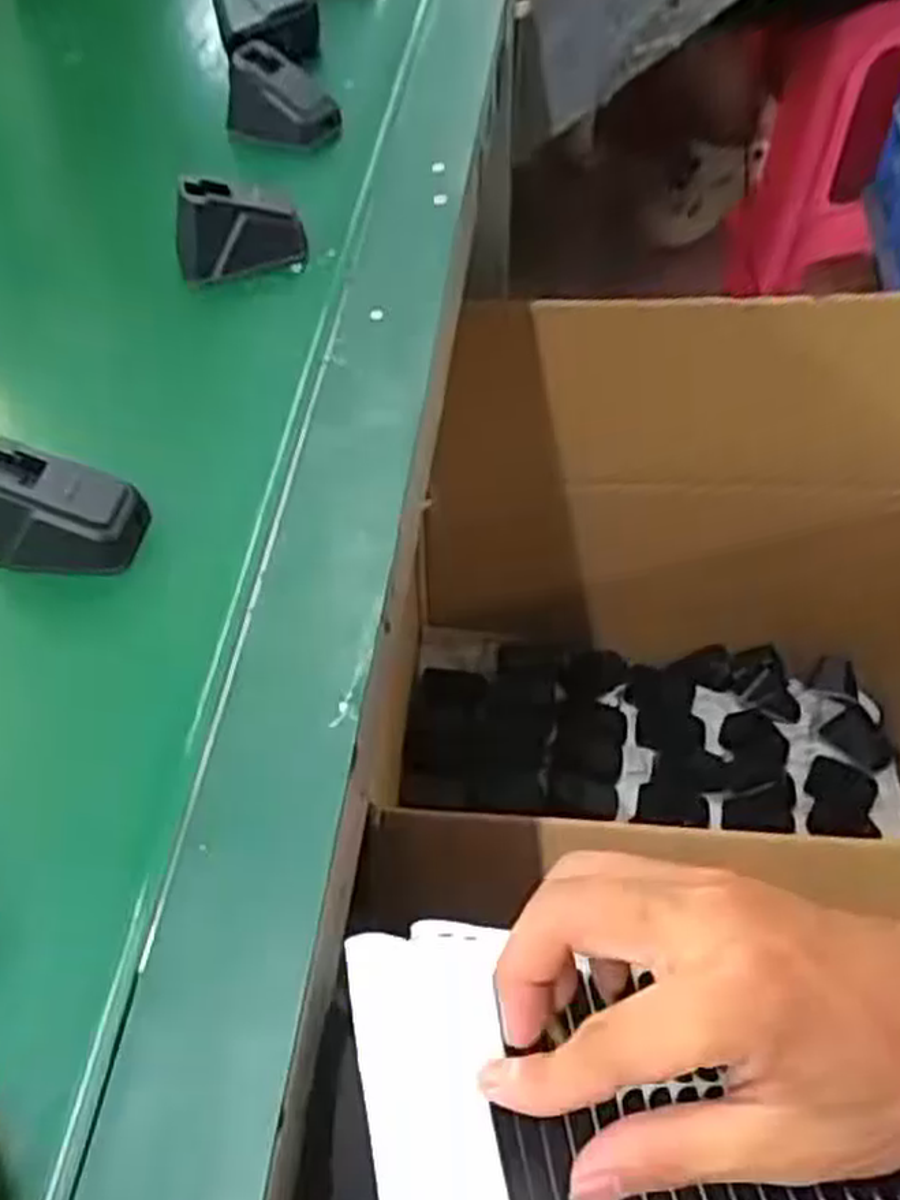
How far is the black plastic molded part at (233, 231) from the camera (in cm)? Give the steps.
Opposite edges: (175, 233), (306, 233)
Real size ≈ 7.1 cm
Apparent size = 306 − 175 = 131 px
Focal length ≈ 970 px
Distance = focal length × real size ÷ apparent size = 970 × 7.1 ÷ 131 = 52.6 cm
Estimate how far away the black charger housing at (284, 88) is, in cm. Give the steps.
Opposite edges: (226, 112), (341, 112)
Real size ≈ 7.4 cm
Apparent size = 341 − 226 = 115 px
Distance = focal length × real size ÷ apparent size = 970 × 7.4 ÷ 115 = 62.4 cm
